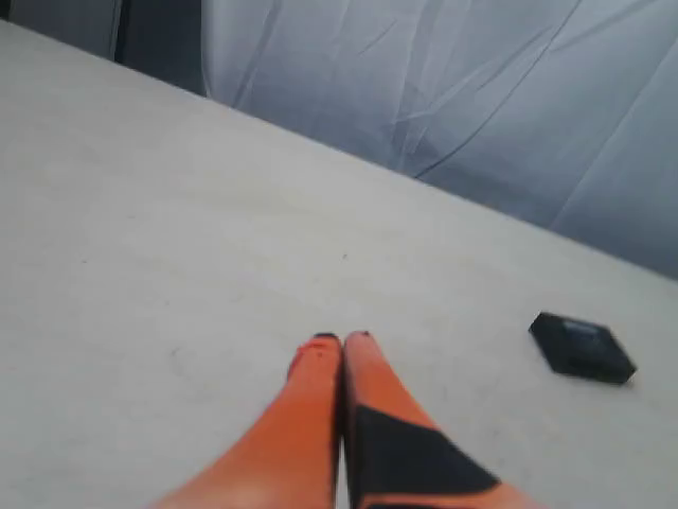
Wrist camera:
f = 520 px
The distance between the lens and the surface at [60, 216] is 39.1 centimetres.
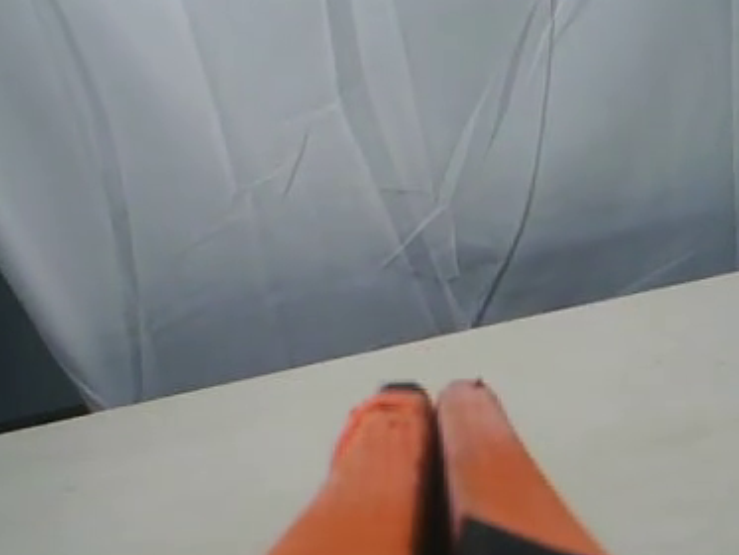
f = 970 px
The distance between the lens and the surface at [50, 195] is 73.2 centimetres.
